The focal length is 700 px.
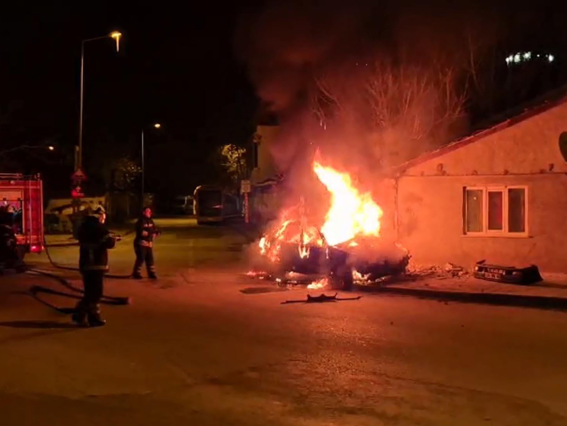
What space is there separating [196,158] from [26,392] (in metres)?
66.6

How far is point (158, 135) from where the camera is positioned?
2820 inches

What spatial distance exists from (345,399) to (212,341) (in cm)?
291

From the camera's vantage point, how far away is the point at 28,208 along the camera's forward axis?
17.8 meters

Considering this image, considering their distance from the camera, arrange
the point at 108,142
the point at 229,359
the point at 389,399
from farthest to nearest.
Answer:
the point at 108,142
the point at 229,359
the point at 389,399

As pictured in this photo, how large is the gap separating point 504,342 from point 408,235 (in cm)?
808

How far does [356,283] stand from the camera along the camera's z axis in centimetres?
1407

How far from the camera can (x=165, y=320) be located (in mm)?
10152

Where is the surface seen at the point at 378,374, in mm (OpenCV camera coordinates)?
(947, 1600, 6928)

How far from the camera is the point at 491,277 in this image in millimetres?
13860

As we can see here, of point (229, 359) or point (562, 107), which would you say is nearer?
point (229, 359)

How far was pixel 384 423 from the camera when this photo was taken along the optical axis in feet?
17.8

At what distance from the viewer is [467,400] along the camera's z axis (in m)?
6.08

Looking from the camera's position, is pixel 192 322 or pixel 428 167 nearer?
pixel 192 322

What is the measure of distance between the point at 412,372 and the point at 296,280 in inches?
301

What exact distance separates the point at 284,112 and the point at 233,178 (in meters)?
33.8

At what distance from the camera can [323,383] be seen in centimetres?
658

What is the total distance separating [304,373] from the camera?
694 cm

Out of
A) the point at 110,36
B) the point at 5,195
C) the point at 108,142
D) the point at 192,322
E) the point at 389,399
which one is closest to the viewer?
the point at 389,399

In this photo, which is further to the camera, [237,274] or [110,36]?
[110,36]

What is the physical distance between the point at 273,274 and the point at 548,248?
596cm

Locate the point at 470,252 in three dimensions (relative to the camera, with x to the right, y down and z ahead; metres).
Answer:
(4.24, 0.90, 15.78)

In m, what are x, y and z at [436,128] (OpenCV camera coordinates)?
(4.87, -2.67, 22.11)
